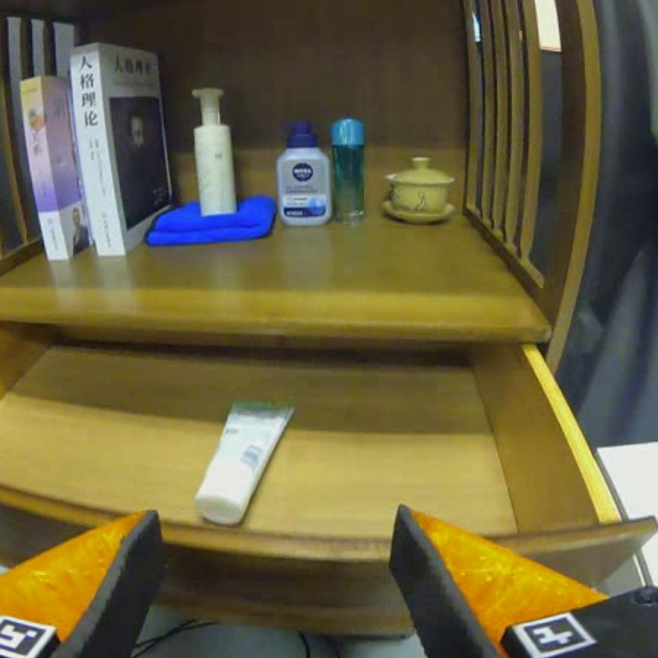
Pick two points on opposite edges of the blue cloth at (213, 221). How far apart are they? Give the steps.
Physical size: about 13.6 cm
Opposite edges: (152, 228), (273, 216)
Size in the image = sqrt((273 - 152)^2 + (228 - 216)^2) = 122 px
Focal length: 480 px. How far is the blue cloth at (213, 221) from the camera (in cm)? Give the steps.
Depth = focal length * physical size / size in the image = 480 * 13.6 / 122 = 53.5 cm
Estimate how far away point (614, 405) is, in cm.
89.0
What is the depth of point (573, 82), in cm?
22.3
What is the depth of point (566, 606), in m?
0.072
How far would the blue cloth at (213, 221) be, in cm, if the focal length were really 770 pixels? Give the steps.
Depth = focal length * physical size / size in the image = 770 * 13.6 / 122 = 85.8 cm
